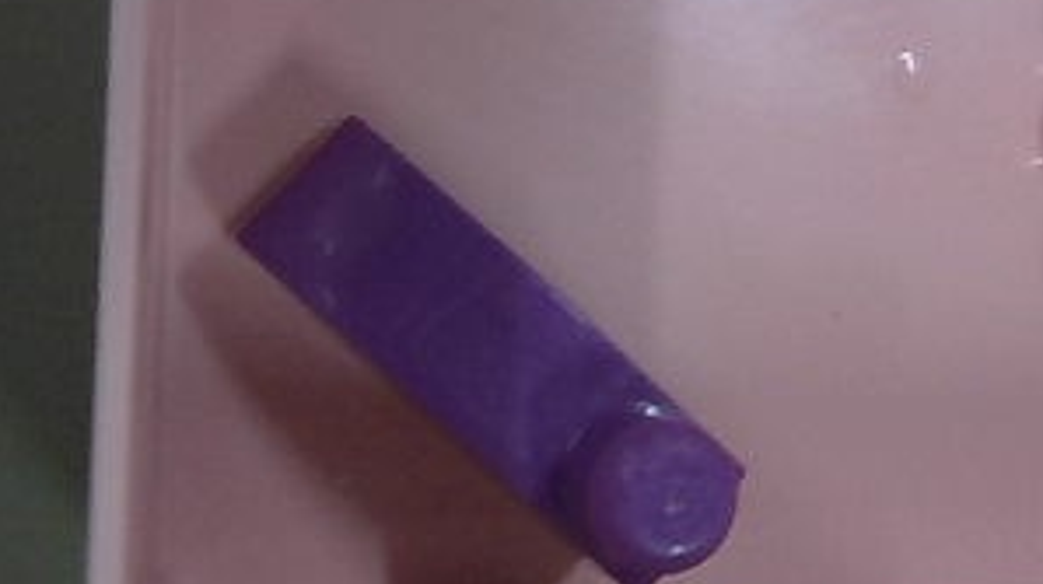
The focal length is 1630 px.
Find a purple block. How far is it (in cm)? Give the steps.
Position in the image: (365, 239)
Opposite edges: (295, 173), (712, 552)
Size in pixels = √((712 - 295)² + (552 - 173)²) = 563 px
True size ≈ 9.8 cm
Distance from the camera = focal length × true size / size in pixels = 1630 × 9.8 / 563 = 28.4 cm
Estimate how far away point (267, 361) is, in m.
0.309
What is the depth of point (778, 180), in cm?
33.8
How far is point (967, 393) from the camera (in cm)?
34.9
